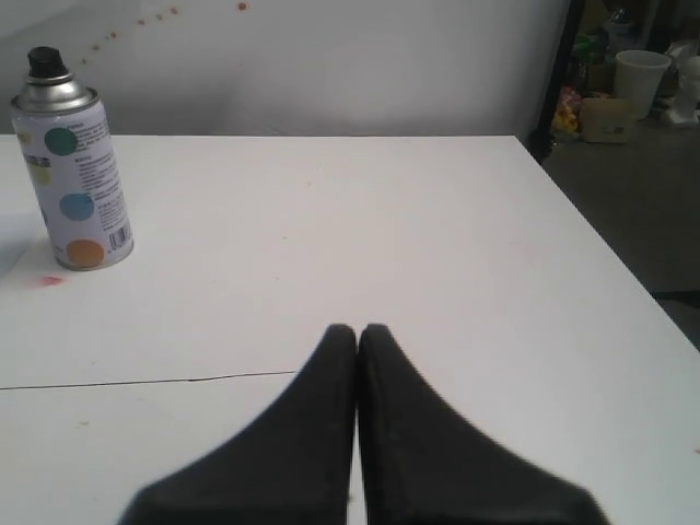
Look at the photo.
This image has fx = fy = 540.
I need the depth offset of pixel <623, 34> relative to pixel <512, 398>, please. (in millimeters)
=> 2863
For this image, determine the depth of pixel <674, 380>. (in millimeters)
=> 359
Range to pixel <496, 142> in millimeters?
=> 692
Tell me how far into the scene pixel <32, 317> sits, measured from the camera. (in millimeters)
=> 386
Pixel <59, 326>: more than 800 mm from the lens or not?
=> no
